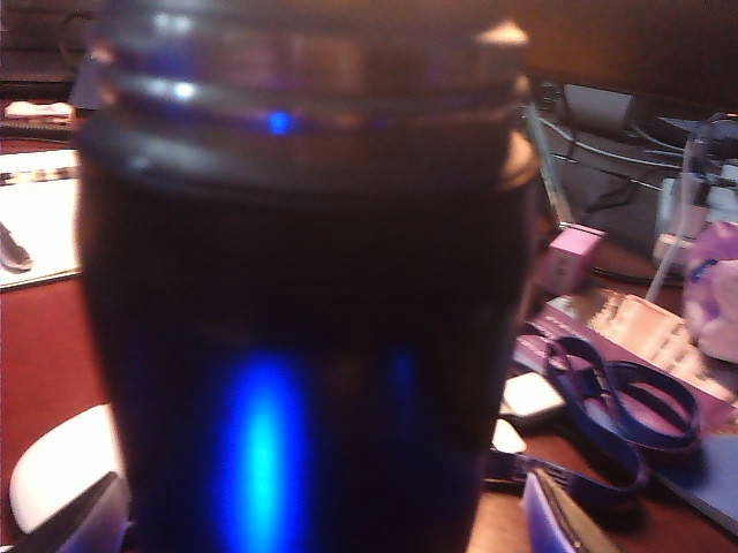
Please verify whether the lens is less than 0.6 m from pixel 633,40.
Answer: yes
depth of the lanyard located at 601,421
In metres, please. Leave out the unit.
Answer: 0.260
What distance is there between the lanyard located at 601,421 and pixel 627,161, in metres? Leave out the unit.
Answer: 0.659
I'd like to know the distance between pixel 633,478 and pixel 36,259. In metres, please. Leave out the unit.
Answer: 0.396
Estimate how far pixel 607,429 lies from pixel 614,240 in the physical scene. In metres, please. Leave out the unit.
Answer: 0.317
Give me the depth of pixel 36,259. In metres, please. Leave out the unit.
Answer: 0.373
